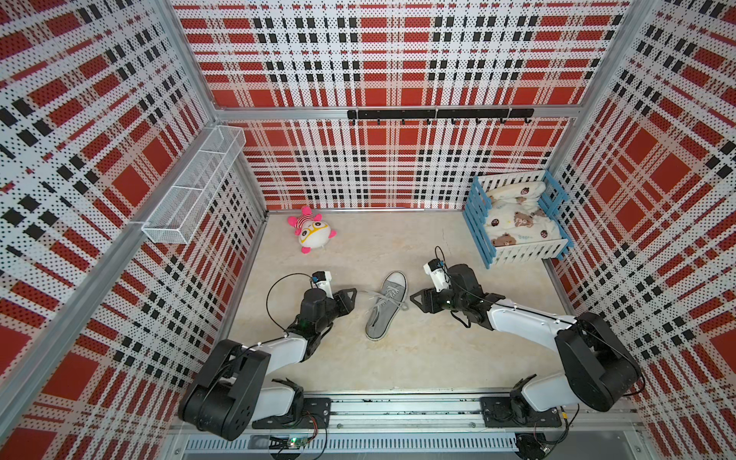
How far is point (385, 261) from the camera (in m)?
1.08
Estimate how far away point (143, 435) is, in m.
0.66
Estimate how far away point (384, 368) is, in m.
0.83
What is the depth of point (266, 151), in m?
1.06
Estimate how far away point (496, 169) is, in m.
1.13
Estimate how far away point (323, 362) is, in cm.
84.3
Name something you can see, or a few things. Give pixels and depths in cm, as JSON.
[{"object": "grey shoelace", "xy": [390, 293], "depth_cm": 92.9}, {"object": "grey canvas sneaker", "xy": [394, 289], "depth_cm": 94.4}, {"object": "white pink plush toy", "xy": [312, 231], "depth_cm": 106.0}, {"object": "white printed cloth bundle", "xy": [515, 215], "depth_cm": 106.4}, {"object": "blue white slatted crate", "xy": [505, 255], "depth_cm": 102.1}, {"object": "white wire mesh basket", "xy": [170, 222], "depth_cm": 68.9}]
